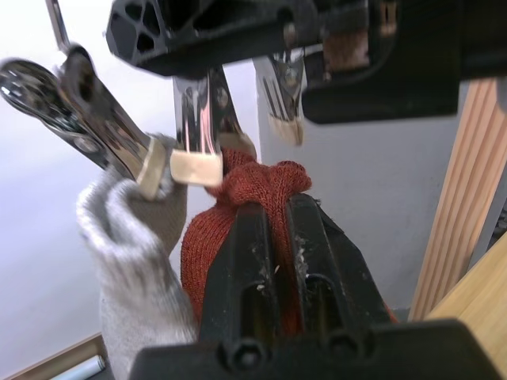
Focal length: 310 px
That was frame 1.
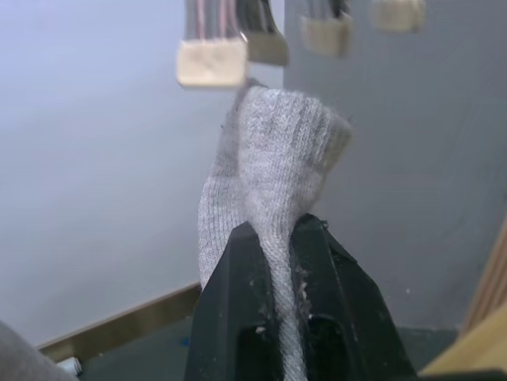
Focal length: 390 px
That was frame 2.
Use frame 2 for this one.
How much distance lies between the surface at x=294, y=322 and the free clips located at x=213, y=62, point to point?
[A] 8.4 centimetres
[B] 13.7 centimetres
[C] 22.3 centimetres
A

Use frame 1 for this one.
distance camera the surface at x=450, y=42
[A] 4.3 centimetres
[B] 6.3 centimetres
B

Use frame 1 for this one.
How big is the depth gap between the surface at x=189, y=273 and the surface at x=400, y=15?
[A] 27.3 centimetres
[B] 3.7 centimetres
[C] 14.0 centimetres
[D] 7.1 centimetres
B

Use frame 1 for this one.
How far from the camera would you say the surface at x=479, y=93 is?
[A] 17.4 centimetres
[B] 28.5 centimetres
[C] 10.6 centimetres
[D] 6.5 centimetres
B

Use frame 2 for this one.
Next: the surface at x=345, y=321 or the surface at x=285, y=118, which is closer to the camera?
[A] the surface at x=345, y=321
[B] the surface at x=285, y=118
A

